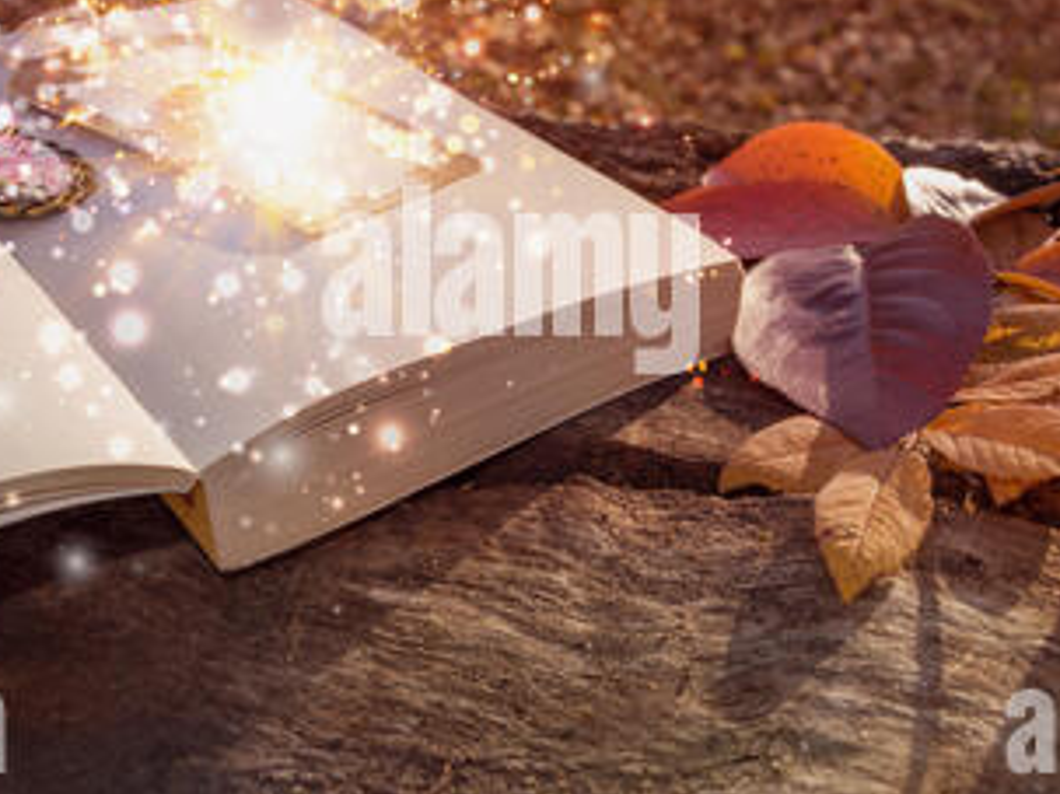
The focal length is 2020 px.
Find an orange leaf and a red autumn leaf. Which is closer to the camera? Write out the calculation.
Orange leaf: at (781, 215), depth ~ 46.9 cm
Red autumn leaf: at (869, 327), depth ~ 42.1 cm
Comparison: 42.1 < 46.9
Answer: red autumn leaf
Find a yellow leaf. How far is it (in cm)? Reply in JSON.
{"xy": [1016, 442], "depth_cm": 40.3}
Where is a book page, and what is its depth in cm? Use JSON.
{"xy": [232, 246], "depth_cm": 41.5}
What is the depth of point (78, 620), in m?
0.369
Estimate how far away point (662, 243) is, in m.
0.432
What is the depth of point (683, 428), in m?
0.432
